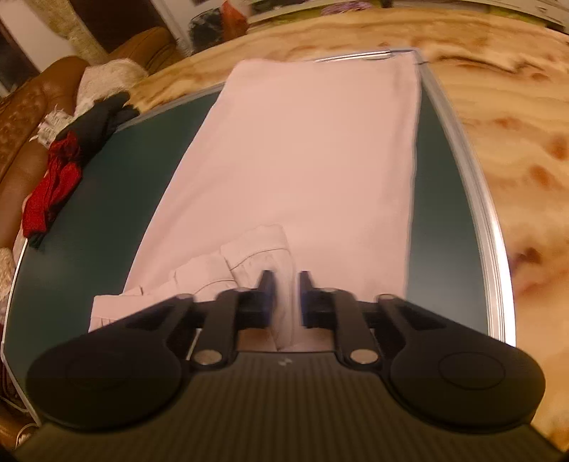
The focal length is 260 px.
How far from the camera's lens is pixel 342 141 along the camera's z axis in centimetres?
20.5

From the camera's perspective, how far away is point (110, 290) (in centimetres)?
21.3

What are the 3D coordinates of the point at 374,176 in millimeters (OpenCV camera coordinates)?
(62, -31, 178)

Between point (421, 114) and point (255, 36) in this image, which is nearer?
point (421, 114)

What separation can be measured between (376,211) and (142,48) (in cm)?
152.8

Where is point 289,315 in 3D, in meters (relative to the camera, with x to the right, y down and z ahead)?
(0.002, 0.051, 0.136)

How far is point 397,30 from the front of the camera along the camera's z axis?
31.3 centimetres

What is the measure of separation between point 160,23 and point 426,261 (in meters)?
2.589

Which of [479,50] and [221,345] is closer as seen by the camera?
[221,345]

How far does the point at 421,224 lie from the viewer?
15.0 cm

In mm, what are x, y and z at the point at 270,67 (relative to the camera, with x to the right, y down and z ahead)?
(-22, -205, 313)

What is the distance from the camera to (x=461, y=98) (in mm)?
205

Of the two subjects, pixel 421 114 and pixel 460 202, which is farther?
pixel 421 114

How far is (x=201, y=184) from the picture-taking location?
0.767 ft

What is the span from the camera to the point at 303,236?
17.4 cm

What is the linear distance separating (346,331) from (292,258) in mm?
96

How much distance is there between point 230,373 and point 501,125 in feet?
0.914

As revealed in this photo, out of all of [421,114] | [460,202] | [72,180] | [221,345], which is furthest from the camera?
[72,180]

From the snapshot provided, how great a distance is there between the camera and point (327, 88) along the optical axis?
0.813 ft

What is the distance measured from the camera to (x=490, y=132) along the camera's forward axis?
17.6 cm

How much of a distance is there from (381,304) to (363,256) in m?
0.070

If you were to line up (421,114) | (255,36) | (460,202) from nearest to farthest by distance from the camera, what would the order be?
(460,202) → (421,114) → (255,36)

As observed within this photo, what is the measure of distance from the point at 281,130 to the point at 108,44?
283.7cm
